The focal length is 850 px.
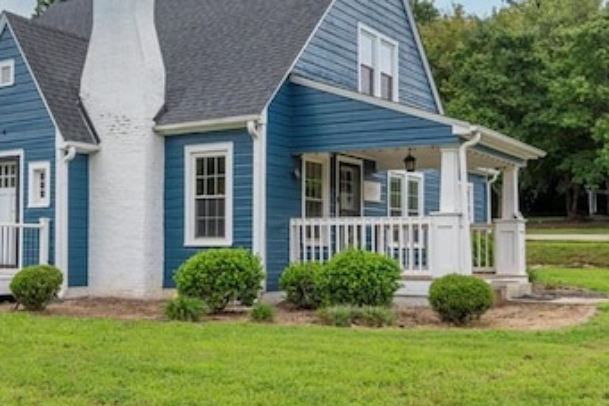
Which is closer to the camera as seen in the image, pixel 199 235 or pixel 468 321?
pixel 468 321

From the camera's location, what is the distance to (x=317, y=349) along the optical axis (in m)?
8.54

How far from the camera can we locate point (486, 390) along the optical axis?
681 cm

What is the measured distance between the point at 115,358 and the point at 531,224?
121 ft

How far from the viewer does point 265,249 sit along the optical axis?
14.2 metres

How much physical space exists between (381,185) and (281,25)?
432 cm

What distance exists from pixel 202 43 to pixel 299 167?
3.59m

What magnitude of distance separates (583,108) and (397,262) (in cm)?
2798

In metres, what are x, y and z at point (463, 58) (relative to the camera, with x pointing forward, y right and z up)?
(40.57, 7.39, 6.79)

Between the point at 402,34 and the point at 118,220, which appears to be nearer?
the point at 118,220

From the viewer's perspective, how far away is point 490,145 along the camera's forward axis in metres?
14.9

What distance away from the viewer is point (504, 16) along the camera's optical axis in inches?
1791

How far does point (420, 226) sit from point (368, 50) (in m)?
5.41

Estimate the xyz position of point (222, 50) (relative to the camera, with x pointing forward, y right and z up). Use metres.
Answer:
(16.17, -1.57, 2.91)

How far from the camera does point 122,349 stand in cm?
860

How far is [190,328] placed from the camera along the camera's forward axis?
1018 centimetres

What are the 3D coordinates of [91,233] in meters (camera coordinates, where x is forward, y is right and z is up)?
(15.38, -3.89, -0.56)

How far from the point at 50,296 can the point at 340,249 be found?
4793 mm

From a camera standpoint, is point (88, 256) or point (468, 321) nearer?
point (468, 321)

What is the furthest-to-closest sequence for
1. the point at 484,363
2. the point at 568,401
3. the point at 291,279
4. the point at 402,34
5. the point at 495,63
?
the point at 495,63
the point at 402,34
the point at 291,279
the point at 484,363
the point at 568,401

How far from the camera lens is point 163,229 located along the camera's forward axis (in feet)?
49.6

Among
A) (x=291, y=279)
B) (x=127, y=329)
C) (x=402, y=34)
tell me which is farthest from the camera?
(x=402, y=34)

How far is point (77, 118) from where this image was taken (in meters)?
15.4
